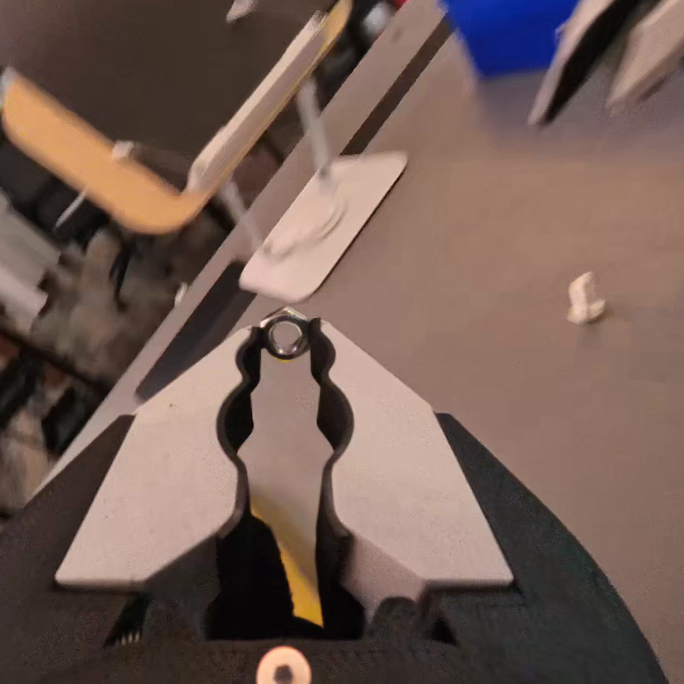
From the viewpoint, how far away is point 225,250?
27.84 inches

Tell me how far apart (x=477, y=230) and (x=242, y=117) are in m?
0.25

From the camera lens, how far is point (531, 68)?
540 mm

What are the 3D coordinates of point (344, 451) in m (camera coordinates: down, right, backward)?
(0.022, 0.000, -0.085)

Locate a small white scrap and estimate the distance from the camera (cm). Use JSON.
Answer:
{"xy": [585, 299], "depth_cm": 32.6}

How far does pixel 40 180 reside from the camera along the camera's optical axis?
2406 mm

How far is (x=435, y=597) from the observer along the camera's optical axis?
0.06 m

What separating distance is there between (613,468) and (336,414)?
0.24m

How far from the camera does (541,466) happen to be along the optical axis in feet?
0.96

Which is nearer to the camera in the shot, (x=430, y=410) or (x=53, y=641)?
(x=53, y=641)

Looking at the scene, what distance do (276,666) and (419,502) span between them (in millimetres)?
36

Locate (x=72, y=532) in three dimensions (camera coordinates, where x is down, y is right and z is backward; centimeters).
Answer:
(3.1, -4.3, -6.2)

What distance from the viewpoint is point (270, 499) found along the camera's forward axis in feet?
1.24

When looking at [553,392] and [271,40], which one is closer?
[553,392]

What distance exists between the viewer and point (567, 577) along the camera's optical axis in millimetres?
65

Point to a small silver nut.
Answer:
[285, 339]

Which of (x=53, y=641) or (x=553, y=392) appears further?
(x=553, y=392)

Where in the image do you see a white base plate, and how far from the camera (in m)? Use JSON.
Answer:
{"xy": [353, 214], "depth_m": 0.561}

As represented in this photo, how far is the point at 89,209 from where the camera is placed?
2.30 m

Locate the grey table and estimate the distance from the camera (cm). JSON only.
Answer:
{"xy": [556, 417], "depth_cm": 30.7}

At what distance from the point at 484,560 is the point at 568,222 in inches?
15.29
